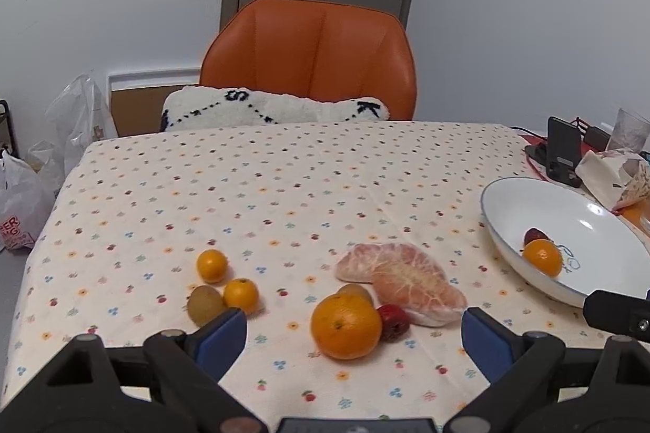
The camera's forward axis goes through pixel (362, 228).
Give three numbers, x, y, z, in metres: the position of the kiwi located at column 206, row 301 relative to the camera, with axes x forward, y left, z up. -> (0.235, 0.096, -0.052)
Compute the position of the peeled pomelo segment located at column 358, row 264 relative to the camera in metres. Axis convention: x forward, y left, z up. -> (0.303, -0.002, -0.034)
